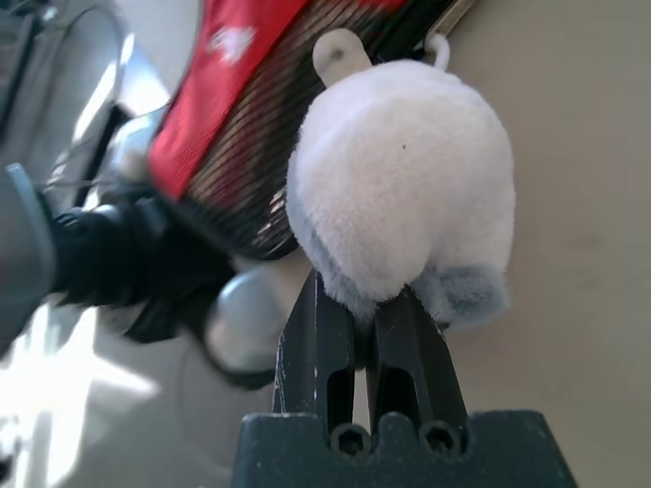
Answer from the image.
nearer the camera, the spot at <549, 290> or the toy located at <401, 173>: The toy located at <401, 173>
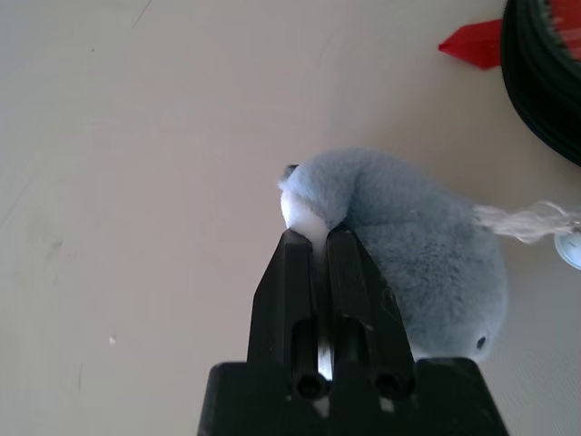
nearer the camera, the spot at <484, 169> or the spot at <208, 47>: The spot at <484, 169>
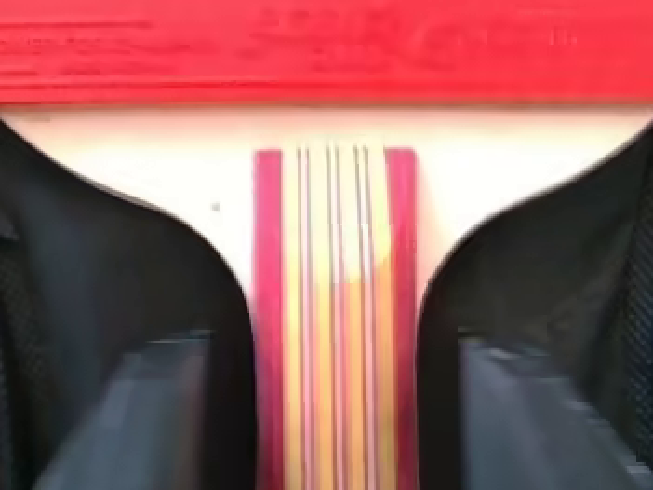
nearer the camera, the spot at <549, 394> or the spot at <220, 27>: The spot at <549, 394>
